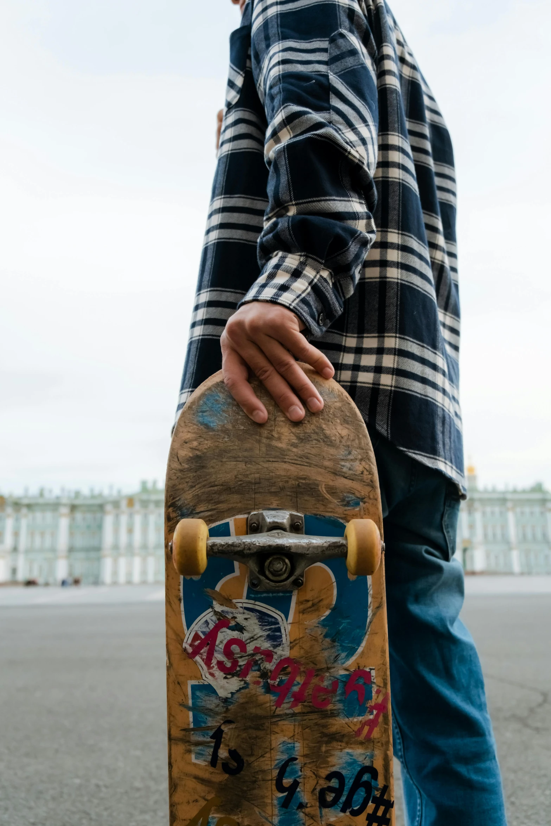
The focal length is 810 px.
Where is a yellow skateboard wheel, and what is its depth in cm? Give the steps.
Position in the image: (363, 547)
Opposite edges: (362, 518), (363, 576)
Apparent span = sqrt((363 - 362)^2 + (576 - 518)^2) = 58 px
Actual span ≈ 5.2 cm
Distance from the camera = focal length * actual span / apparent span = 810 * 5.2 / 58 = 72.6 cm
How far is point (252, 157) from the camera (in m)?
1.014
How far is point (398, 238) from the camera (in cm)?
95.9
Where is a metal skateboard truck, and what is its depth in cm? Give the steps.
Position in the image: (276, 549)
Opposite edges: (172, 549), (382, 548)
Apparent span = sqrt((382 - 172)^2 + (549 - 548)^2) = 210 px
Actual span ≈ 19.5 cm
Distance from the camera = focal length * actual span / apparent span = 810 * 19.5 / 210 = 75.2 cm
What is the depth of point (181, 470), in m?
0.856
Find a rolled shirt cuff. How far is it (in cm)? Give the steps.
Position in the image: (298, 290)
Opposite edges: (262, 271), (340, 313)
Apparent span = sqrt((340 - 262)^2 + (313 - 271)^2) = 89 px
Actual span ≈ 9.4 cm
Distance from the camera = focal length * actual span / apparent span = 810 * 9.4 / 89 = 85.6 cm
